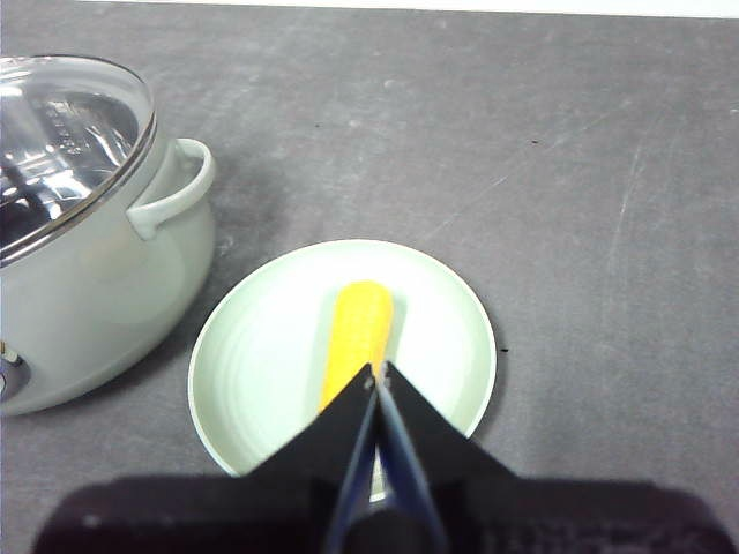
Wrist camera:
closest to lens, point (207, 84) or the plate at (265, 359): the plate at (265, 359)
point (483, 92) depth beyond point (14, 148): 0.165 m
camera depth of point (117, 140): 0.409 m
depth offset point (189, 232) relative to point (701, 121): -0.156 m
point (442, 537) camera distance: 0.068 m
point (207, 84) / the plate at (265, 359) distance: 0.417 m
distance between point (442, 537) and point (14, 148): 0.474 m
